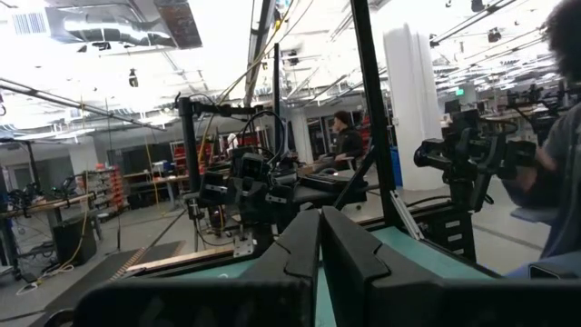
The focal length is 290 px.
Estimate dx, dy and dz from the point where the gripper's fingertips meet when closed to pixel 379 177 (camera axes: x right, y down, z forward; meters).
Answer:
(0.219, 0.010, 0.666)

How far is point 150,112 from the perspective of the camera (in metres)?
4.691

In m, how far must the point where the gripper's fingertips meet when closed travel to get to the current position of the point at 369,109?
0.696

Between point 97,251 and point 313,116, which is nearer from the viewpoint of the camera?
point 97,251

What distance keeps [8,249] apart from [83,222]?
0.819 meters

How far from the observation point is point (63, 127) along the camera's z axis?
4.397 metres

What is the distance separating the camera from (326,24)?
13.648ft

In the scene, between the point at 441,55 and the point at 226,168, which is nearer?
the point at 226,168

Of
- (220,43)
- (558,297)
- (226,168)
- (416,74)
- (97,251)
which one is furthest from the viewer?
(220,43)

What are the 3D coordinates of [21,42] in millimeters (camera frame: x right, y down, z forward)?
(-2824, -1289, 3026)

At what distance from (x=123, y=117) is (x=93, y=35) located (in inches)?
66.82

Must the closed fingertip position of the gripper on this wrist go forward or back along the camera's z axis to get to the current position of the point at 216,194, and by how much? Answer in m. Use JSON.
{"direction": "forward", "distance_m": 0.487}

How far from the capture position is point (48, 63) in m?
3.652

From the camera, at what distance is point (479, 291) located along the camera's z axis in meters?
0.035

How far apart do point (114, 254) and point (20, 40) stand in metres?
2.398

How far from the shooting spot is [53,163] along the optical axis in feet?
13.663

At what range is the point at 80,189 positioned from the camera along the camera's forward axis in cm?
398.1

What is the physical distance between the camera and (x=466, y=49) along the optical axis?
4.535 meters

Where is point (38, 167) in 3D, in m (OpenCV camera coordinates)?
(-3.566, 0.017, 4.069)

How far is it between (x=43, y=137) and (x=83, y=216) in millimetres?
1545

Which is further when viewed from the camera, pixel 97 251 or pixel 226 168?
pixel 97 251

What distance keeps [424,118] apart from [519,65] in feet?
7.212

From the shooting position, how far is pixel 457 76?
464.2 cm

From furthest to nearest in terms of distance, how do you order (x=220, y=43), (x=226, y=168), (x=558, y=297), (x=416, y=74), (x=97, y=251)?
(x=220, y=43) > (x=416, y=74) > (x=97, y=251) > (x=226, y=168) > (x=558, y=297)

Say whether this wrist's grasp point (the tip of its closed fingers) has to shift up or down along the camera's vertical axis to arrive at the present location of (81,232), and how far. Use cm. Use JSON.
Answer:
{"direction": "down", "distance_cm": 76.2}

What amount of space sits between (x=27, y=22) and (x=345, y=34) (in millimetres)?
3796

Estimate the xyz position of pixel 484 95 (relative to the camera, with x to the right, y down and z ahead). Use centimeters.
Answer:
(298.1, -110.1, 454.3)
